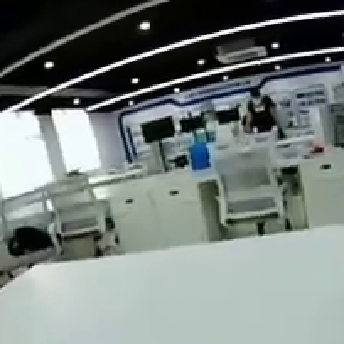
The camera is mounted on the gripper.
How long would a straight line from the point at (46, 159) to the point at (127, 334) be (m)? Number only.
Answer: 5.30
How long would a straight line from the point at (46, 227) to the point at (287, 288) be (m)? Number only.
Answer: 2.59
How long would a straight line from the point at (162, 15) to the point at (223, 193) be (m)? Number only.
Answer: 2.94
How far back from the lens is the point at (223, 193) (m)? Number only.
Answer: 2.82
